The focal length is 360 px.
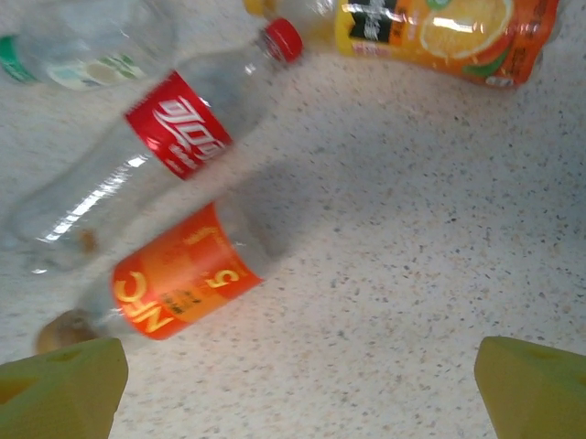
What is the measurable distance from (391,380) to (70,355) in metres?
0.18

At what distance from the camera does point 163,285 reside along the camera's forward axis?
0.20m

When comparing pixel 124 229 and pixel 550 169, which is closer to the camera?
pixel 550 169

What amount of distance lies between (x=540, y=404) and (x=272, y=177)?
8.48 inches

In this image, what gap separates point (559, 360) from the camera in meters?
0.07

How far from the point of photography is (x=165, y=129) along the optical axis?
0.733ft

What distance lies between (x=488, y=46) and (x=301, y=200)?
14.6 centimetres

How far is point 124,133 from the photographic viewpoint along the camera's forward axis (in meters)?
0.23

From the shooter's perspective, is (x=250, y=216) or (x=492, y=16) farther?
(x=250, y=216)

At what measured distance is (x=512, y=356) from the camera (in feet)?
0.26

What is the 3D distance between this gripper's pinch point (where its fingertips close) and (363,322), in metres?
0.14

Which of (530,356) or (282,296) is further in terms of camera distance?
(282,296)

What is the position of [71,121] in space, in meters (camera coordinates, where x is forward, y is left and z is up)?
(0.320, 0.200, 0.092)

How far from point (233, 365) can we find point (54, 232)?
0.15m

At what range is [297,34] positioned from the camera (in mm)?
243

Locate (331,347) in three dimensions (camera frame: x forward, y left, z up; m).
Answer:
(0.225, -0.024, -0.079)

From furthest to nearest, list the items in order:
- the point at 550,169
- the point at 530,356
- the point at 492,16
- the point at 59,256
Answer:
1. the point at 59,256
2. the point at 550,169
3. the point at 492,16
4. the point at 530,356

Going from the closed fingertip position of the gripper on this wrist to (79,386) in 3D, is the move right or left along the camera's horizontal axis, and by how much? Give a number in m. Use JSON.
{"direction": "left", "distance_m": 0.047}

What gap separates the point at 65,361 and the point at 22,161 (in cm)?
32.4

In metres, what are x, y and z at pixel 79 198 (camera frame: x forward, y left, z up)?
(0.235, 0.142, 0.017)

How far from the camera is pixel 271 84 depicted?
0.28m

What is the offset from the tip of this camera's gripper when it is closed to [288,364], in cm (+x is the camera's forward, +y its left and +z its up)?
(13.5, 0.5, -5.5)

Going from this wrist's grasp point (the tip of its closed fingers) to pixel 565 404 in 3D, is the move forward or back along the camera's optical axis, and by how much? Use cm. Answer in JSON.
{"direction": "back", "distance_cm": 2.8}

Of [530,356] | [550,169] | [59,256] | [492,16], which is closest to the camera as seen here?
[530,356]

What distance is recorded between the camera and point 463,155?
23.9cm

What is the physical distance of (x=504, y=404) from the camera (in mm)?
82

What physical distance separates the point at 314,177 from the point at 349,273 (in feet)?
0.24
